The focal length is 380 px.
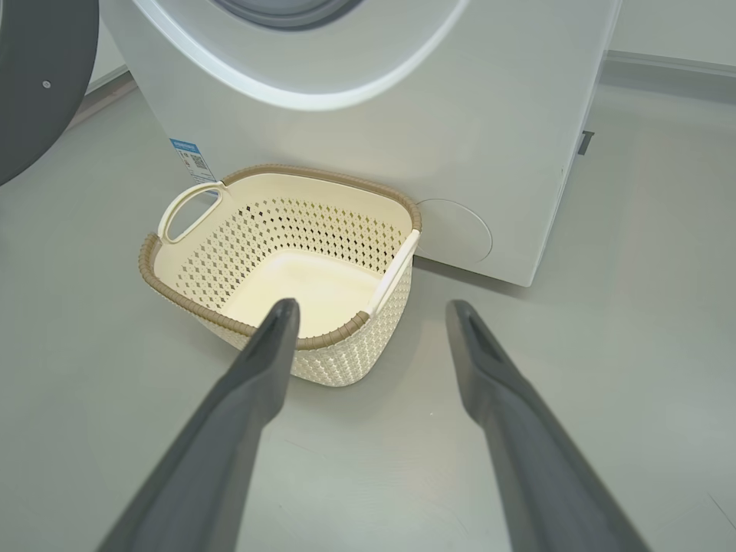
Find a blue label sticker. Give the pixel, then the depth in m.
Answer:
(189, 156), 0.581 m

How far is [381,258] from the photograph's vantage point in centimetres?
48.8

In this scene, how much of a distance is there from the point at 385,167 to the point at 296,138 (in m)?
0.116

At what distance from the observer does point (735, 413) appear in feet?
1.160

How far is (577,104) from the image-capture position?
12.10 inches

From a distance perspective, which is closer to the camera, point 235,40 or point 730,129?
point 235,40

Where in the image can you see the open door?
[21,123]

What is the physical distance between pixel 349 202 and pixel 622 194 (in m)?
0.430

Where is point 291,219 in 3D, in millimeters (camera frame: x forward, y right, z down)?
(527, -106, -78)

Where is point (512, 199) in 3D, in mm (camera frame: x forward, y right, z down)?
(392, 147, -77)

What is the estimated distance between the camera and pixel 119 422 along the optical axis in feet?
1.365

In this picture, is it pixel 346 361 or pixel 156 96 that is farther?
pixel 156 96

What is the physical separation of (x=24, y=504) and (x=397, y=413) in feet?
1.353

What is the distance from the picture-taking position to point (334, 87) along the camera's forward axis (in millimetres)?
402

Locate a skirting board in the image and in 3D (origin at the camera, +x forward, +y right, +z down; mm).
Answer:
(711,70), at (698, 630, -378)

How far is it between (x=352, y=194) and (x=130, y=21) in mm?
335

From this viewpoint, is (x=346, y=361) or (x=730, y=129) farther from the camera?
(x=730, y=129)

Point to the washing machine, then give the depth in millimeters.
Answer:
(481, 154), 372 millimeters

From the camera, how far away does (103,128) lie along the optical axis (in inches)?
40.07

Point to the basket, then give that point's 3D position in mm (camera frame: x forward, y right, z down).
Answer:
(297, 231), at (540, -101, -64)

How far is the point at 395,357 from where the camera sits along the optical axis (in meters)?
0.441

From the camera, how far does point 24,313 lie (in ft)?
1.837
